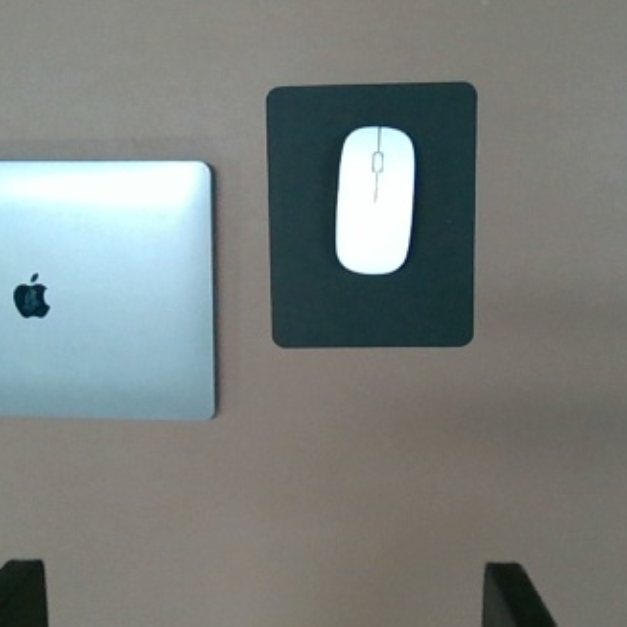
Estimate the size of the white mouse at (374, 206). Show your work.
Physical span ≈ 11.3 cm
Edge pixels: (370, 274), (380, 126)
Span in the image = √((380 − 370)² + (274 − 126)²) = 148 px
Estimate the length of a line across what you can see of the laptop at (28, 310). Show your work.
Physical span ≈ 21.0 cm
Edge pixels: (28, 162), (28, 415)
Span in the image = 415 − 162 = 253 px
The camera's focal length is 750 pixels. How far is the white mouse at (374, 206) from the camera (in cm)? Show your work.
Distance = focal length × physical span / span in the image = 750 × 11.3 / 148 = 57.3 cm
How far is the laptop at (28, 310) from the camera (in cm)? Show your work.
Distance = focal length × physical span / span in the image = 750 × 21.0 / 253 = 62.3 cm
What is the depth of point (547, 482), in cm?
62.3
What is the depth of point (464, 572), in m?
0.640
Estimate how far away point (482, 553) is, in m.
0.636
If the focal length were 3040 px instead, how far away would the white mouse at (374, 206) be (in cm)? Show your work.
Distance = focal length × physical span / span in the image = 3040 × 11.3 / 148 = 232.1 cm
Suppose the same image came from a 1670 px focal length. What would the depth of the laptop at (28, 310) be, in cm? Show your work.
Distance = focal length × physical span / span in the image = 1670 × 21.0 / 253 = 138.6 cm
